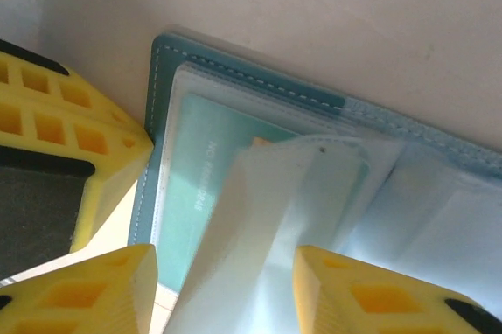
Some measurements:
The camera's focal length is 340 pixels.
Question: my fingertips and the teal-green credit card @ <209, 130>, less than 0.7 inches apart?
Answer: no

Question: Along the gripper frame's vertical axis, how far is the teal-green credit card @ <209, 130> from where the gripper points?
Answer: up 1.0 inches

